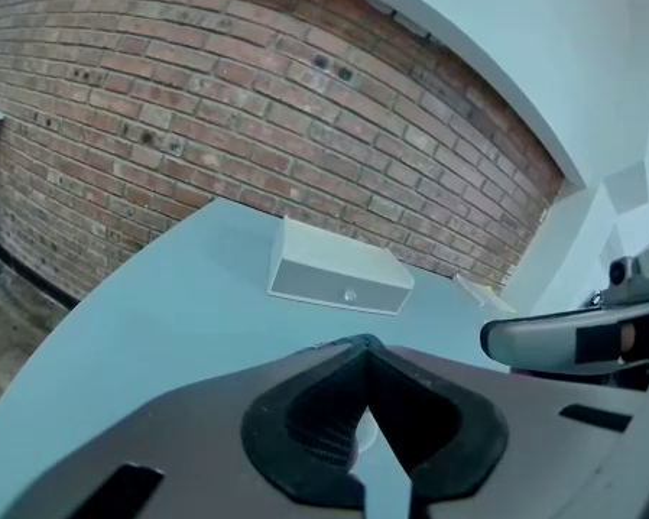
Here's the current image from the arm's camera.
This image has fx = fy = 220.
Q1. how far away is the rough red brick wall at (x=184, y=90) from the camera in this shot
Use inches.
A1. 17.4 inches

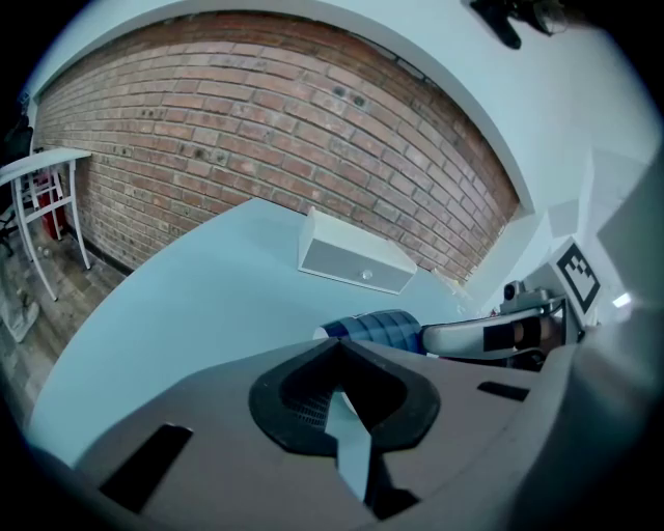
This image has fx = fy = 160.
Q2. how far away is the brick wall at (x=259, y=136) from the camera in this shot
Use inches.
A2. 15.4 inches

